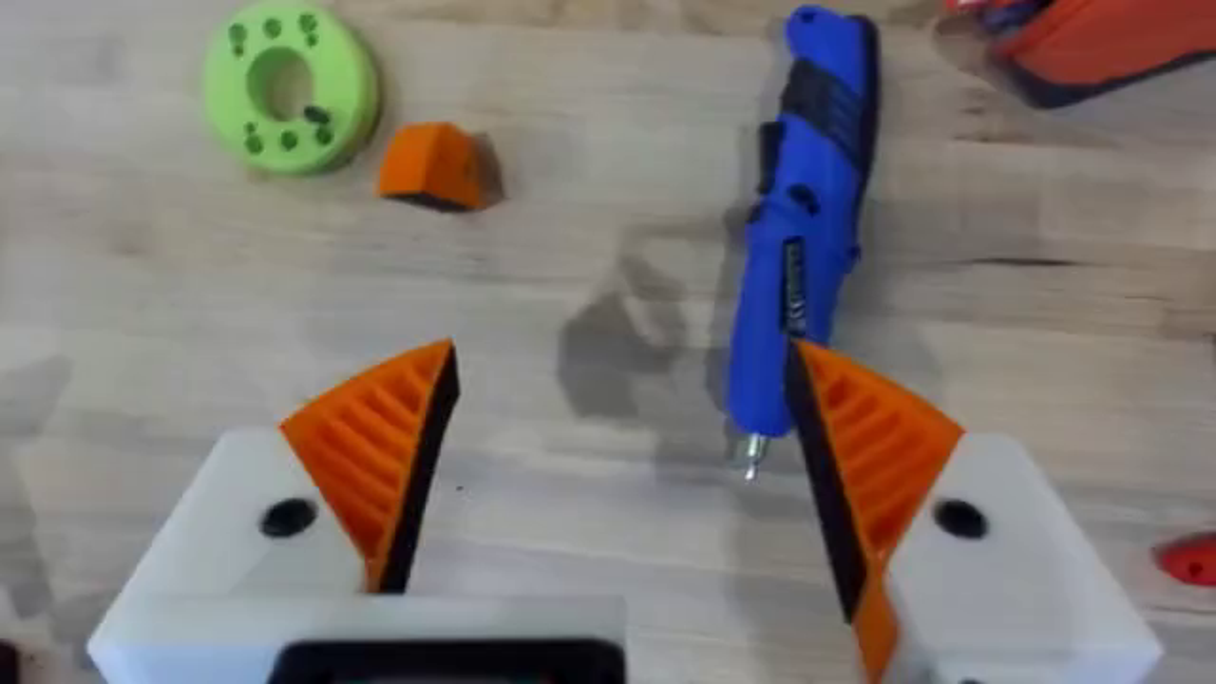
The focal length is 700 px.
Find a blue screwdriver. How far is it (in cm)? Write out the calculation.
Location: (817, 143)
Opposite edges: (747, 237), (858, 252)
Size in the image = √((858 - 747)² + (252 - 237)²) = 112 px
Physical size ≈ 5.3 cm
Distance = focal length · physical size / size in the image = 700 · 5.3 / 112 = 33.1 cm
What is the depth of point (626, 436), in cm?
37.7
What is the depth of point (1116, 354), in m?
0.350
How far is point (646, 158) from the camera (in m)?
0.362
